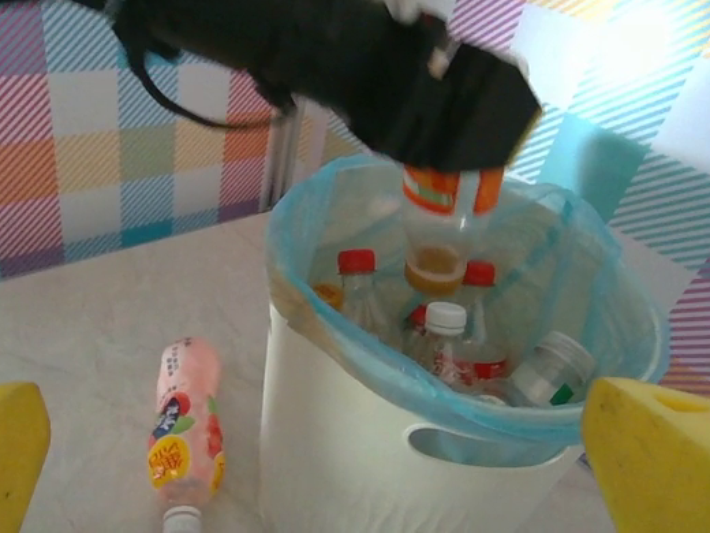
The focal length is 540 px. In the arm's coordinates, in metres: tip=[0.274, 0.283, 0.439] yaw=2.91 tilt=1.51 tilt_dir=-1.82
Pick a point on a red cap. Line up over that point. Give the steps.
Red cap: pixel (359, 260)
Where the gripper would land: below the image
Offset right in the image ≈ 0.070 m
Offset up in the image ≈ 0.287 m
Image right, in the arm's axes = (cos(yaw), sin(yaw)) = (cos(2.91), sin(2.91)) = (-0.973, 0.230)
Image up, in the arm's axes = (-sin(yaw), cos(yaw)) = (-0.230, -0.973)
Move = offset right × image right + offset up × image up = 0.070 × (-0.973, 0.230) + 0.287 × (-0.230, -0.973) = (-0.134, -0.263) m
Goal = tip + move = (0.274, 0.283) + (-0.134, -0.263) = (0.140, 0.020) m
Length of the move = √((-0.134)² + (-0.263)²) = 0.295 m
Lined up before the move (within 0.02 m)? 0.295 ≥ 0.02, so no
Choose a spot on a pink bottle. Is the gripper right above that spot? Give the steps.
Pink bottle: pixel (186, 457)
Where the gripper would land: below the image
Offset right in the image ≈ -0.044 m
Offset up in the image ≈ 0.229 m
Image right, in the arm's axes = (cos(yaw), sin(yaw)) = (cos(2.91), sin(2.91)) = (-0.973, 0.230)
Image up, in the arm's axes = (-sin(yaw), cos(yaw)) = (-0.230, -0.973)
Move = offset right × image right + offset up × image up = -0.044 × (-0.973, 0.230) + 0.229 × (-0.230, -0.973) = (-0.010, -0.233) m
Goal = tip + move = (0.274, 0.283) + (-0.010, -0.233) = (0.264, 0.050) m
Length of the move = √((-0.010)² + (-0.233)²) = 0.233 m
Lined up (within 0.02 m)? 0.233 ≥ 0.02, so no
